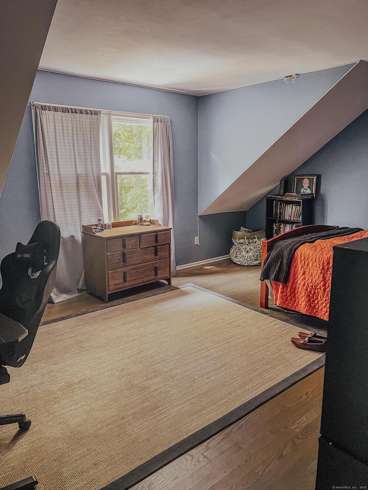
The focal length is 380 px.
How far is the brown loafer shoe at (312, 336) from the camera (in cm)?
296.9
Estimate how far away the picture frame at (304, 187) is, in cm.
485.5
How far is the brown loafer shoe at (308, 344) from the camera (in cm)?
283.6
